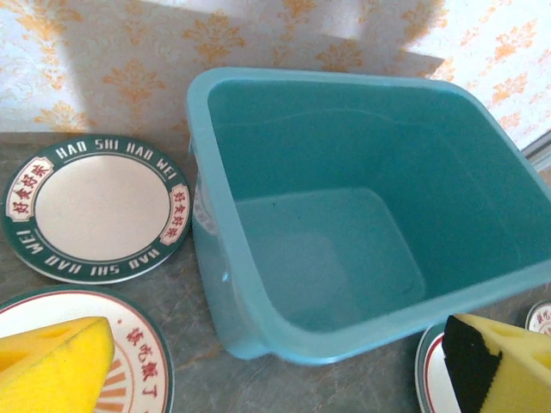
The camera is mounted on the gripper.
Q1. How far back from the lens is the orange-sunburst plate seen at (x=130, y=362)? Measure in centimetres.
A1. 29.8 centimetres

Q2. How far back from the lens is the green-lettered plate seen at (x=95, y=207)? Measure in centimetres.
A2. 36.1 centimetres

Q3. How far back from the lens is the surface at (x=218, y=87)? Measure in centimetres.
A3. 26.3 centimetres

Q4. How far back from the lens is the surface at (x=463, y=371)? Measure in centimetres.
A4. 8.4 centimetres

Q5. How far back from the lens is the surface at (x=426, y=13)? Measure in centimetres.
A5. 35.2 centimetres

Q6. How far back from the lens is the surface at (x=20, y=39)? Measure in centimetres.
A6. 28.9 centimetres

